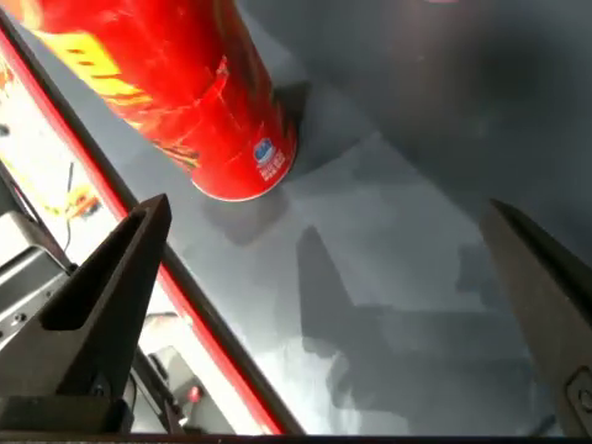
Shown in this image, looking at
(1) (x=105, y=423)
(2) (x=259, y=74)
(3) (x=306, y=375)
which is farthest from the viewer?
(3) (x=306, y=375)

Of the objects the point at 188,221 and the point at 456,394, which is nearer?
the point at 456,394

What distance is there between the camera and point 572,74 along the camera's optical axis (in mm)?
229

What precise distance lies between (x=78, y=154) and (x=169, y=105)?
6.35 inches

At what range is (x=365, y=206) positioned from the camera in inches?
9.02

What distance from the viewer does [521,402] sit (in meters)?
0.19

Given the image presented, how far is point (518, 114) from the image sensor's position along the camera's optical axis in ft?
0.75

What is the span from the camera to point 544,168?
0.716 feet

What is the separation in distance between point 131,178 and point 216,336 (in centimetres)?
11.5

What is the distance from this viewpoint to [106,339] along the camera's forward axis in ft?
0.27

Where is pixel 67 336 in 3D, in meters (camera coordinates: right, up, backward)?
(-0.042, -0.021, -0.073)

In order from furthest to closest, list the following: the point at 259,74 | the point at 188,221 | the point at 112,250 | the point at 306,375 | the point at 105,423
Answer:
1. the point at 188,221
2. the point at 306,375
3. the point at 259,74
4. the point at 112,250
5. the point at 105,423

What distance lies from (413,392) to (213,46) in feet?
0.59

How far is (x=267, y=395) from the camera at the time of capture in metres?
0.21

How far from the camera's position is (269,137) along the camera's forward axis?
0.20 m

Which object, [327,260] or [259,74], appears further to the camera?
[327,260]

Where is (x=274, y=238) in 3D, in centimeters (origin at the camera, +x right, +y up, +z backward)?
(-1.2, -1.0, -23.3)

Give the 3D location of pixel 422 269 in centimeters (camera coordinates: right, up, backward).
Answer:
(6.8, -2.5, -21.4)

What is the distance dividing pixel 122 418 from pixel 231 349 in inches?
6.38

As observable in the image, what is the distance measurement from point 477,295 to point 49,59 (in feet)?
1.10

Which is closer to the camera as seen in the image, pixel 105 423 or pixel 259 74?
pixel 105 423

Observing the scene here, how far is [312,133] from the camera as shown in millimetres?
248

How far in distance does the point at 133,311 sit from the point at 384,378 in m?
0.15
